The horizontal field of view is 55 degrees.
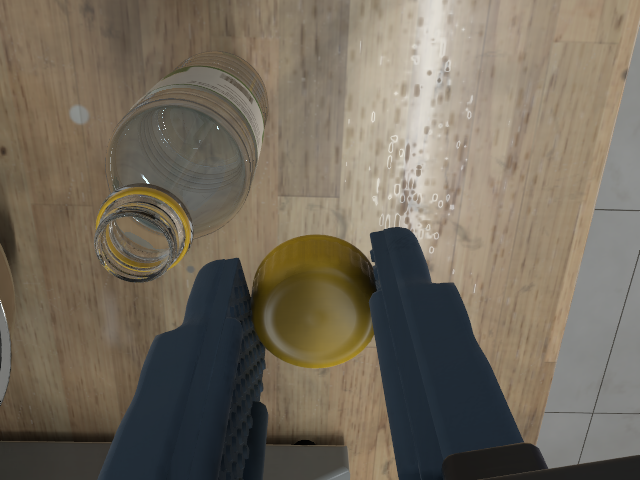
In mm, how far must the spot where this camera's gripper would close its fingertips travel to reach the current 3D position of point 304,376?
345

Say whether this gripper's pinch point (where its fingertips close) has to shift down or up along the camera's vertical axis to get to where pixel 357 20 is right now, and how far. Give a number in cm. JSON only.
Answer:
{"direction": "up", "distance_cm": 14.6}

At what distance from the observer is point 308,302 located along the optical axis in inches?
5.57

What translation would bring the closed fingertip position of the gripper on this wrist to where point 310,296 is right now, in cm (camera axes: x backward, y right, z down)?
(1.2, -0.1, 0.0)

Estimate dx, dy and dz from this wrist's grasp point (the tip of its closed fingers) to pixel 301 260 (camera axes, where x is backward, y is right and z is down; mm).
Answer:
(15, -3, -9)

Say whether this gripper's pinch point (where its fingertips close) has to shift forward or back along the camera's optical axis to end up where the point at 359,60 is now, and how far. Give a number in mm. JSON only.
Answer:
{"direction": "forward", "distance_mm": 228}

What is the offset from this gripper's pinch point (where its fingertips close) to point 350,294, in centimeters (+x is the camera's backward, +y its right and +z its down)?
(1.2, 0.8, -0.1)

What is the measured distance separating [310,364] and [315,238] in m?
0.031

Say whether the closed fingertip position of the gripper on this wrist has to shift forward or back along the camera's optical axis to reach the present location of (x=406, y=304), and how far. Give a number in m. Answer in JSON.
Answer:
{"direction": "back", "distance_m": 0.040}

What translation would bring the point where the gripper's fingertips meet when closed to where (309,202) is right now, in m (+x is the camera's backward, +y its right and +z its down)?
(-0.268, -0.006, -0.039)

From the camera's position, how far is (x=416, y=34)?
0.375 metres

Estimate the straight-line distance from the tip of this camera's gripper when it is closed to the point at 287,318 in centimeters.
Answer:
1.3

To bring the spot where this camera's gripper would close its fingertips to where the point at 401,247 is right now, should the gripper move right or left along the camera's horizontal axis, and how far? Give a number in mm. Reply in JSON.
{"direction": "right", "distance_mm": 19}

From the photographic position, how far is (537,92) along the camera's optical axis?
392 mm

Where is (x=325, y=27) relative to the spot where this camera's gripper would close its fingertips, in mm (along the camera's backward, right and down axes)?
(-219, 5, -142)

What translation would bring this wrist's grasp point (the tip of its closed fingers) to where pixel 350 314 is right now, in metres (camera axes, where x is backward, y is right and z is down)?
(0.010, 0.008, 0.004)

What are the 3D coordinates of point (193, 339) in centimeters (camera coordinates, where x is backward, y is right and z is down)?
(-11.6, -2.4, 1.9)

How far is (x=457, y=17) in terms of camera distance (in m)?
0.371

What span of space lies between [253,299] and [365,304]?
0.026 metres

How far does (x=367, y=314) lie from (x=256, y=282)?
2.7 cm
